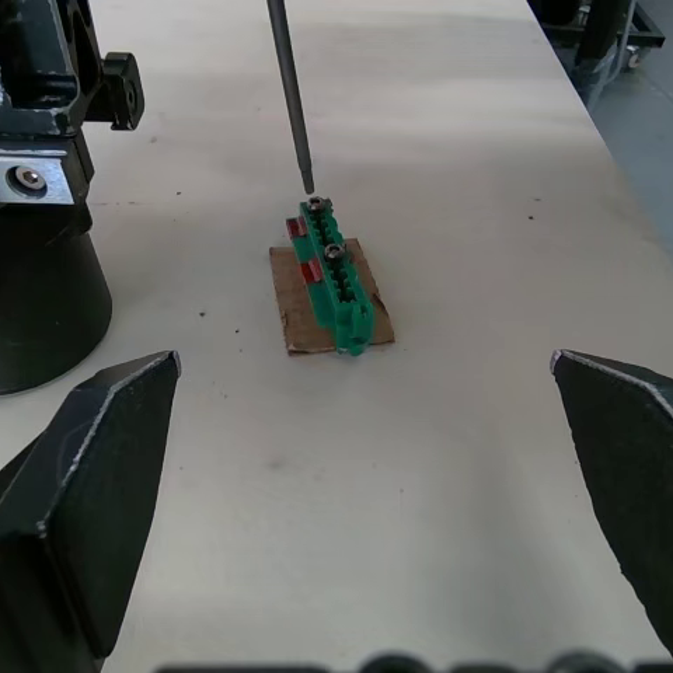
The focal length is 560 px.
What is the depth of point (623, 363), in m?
0.086
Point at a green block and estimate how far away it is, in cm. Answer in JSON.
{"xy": [342, 307], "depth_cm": 13.1}
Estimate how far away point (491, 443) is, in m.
0.124
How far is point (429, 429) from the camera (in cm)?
12.6
